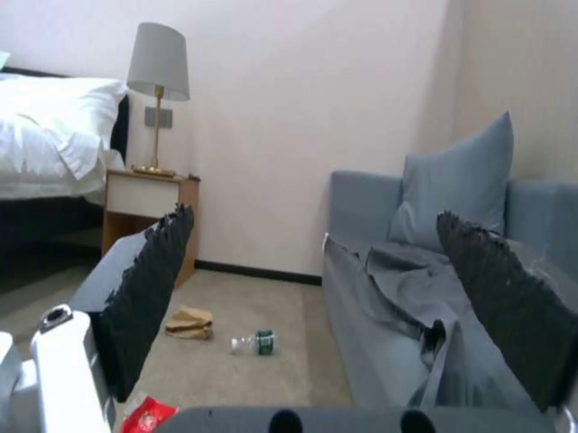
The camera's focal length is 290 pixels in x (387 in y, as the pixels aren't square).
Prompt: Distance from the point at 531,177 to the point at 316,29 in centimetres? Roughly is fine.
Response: roughly 130 cm

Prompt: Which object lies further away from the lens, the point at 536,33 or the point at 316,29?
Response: That's the point at 316,29.

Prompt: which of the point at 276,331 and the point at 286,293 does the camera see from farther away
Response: Farther: the point at 286,293

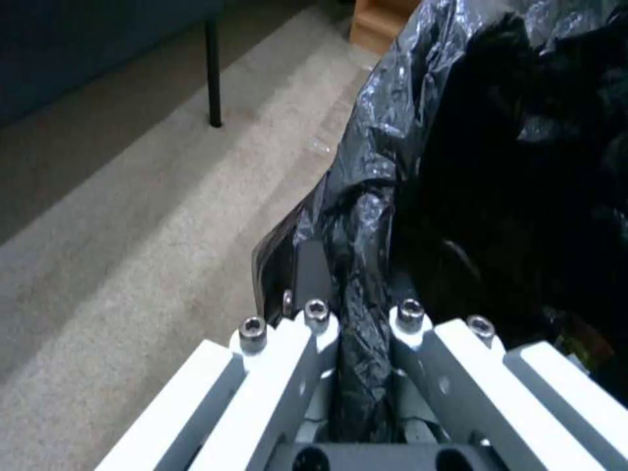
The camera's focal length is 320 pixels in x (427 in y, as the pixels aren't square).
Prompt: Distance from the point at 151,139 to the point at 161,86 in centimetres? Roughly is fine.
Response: roughly 17 cm

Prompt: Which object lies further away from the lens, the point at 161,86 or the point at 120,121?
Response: That's the point at 161,86.

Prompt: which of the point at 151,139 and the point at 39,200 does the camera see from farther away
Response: Farther: the point at 151,139

